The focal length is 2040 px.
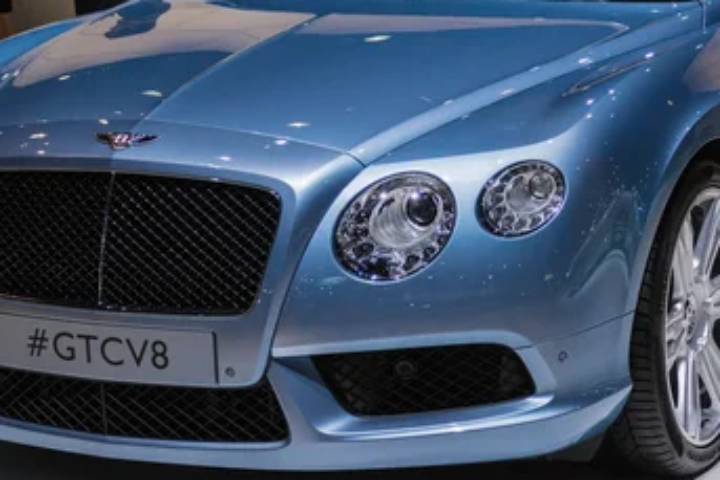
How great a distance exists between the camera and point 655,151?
347 cm

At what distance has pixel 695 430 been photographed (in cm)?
372

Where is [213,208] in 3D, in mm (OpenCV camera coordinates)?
(-240, -52, 3339)

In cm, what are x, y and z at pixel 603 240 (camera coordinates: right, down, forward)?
(40, 0, 332)

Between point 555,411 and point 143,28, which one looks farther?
point 143,28

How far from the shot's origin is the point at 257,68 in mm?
3731

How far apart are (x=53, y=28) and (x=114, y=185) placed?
3.45ft

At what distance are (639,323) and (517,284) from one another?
33 centimetres

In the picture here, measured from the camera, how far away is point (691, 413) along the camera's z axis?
3.70m

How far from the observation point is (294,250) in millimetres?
3243

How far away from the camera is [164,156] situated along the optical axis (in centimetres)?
338

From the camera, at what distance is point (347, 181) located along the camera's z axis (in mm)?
3276

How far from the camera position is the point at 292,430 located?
10.9 feet

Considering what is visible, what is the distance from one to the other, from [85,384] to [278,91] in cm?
61

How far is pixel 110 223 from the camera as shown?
11.2 ft

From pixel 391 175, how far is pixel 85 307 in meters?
0.56

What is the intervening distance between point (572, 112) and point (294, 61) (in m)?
0.60

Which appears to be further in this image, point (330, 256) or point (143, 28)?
point (143, 28)

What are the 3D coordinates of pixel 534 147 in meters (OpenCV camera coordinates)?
(0.29, -0.15, 3.32)

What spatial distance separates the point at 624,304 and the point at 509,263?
0.89 ft
